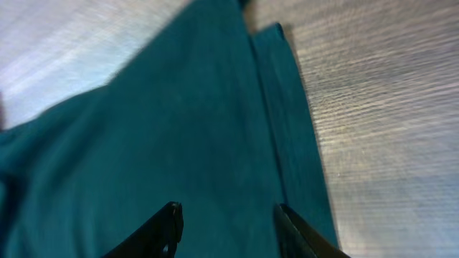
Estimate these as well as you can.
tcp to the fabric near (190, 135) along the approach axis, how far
3.1 inches.
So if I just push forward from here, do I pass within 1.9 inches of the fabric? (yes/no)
Yes.
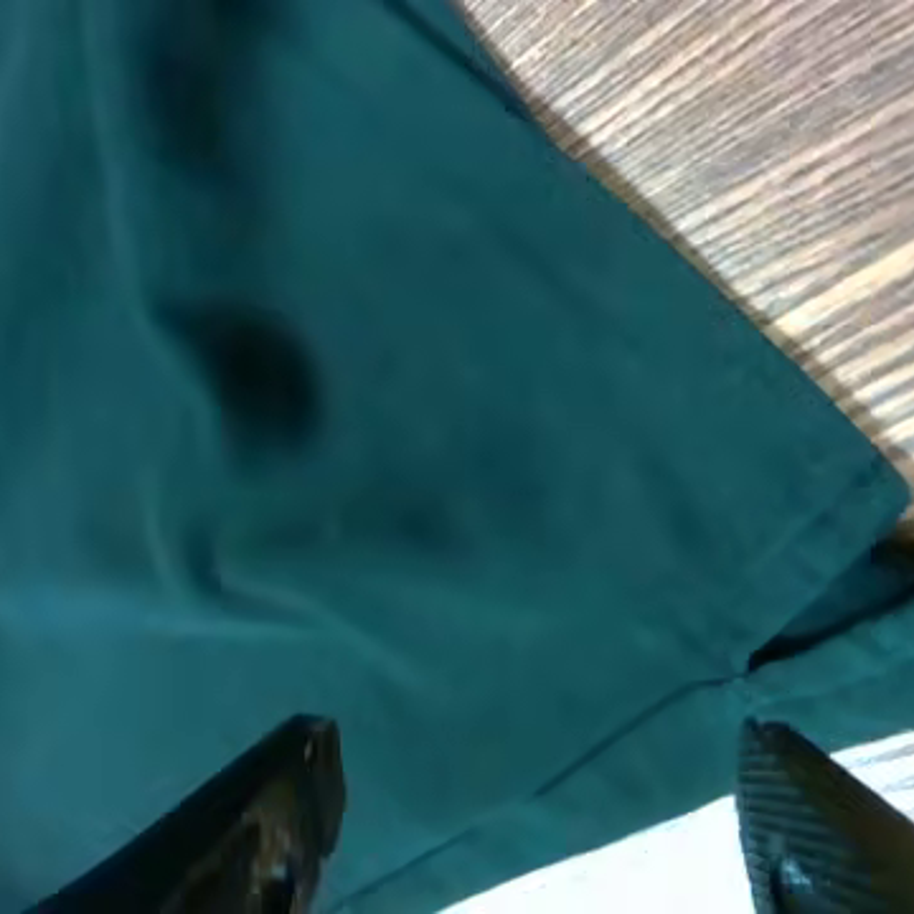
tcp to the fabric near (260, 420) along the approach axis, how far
3.7 inches.
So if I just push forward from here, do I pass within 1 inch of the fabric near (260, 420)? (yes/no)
No.
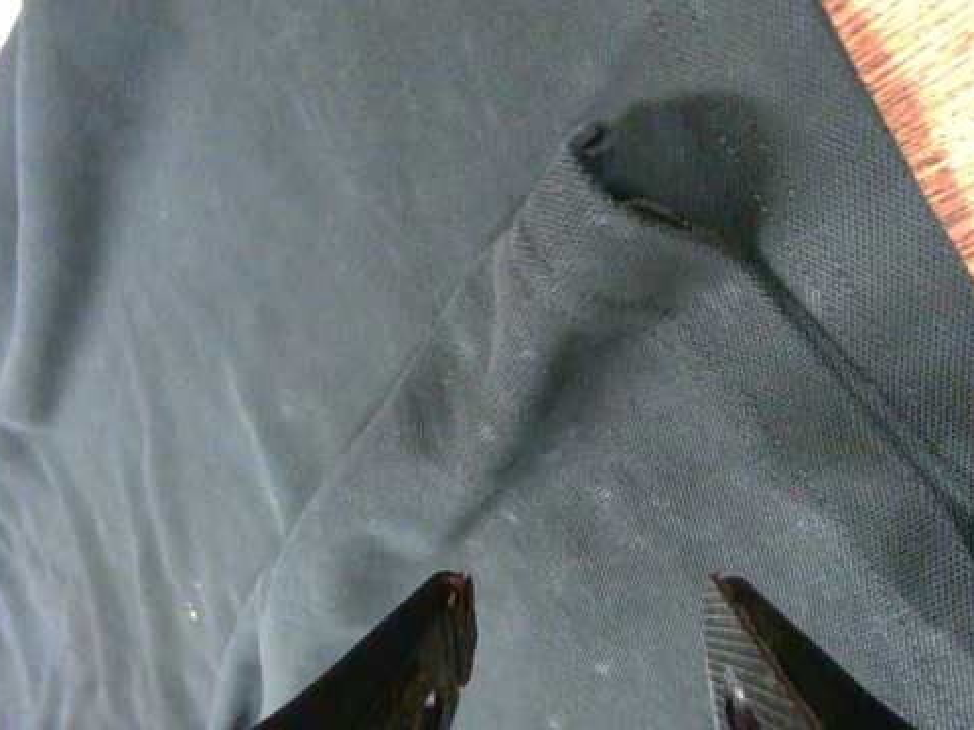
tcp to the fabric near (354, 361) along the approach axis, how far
3.1 inches.
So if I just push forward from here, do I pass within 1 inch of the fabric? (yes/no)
No.
